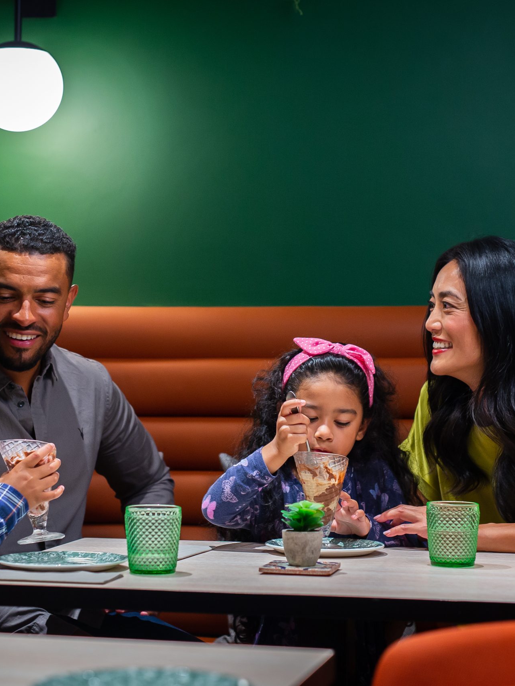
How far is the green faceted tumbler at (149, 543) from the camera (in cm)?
187.3
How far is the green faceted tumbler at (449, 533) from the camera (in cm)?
194.5
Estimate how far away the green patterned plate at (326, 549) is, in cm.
216.8
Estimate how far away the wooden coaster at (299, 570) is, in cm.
187.5
